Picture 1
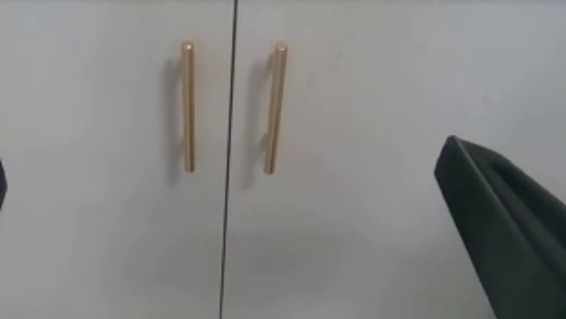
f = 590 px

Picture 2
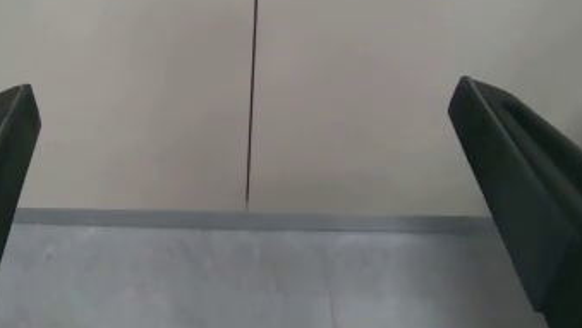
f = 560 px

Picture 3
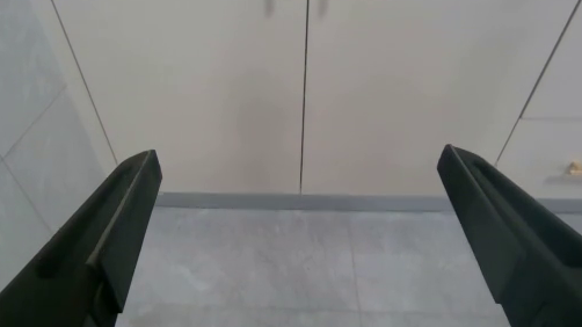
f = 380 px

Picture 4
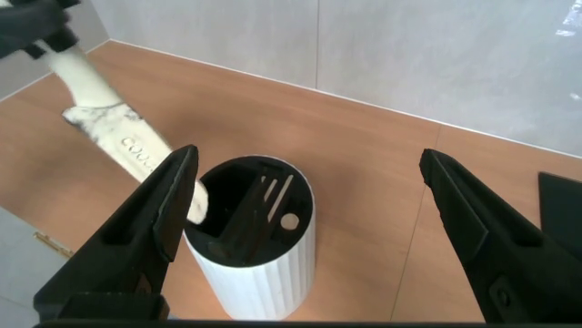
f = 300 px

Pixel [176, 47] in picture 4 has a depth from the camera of eight hundred ninety-two millimetres.
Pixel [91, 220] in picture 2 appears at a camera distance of eight hundred sixty-one millimetres.
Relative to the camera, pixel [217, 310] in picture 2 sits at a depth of eight hundred six millimetres.
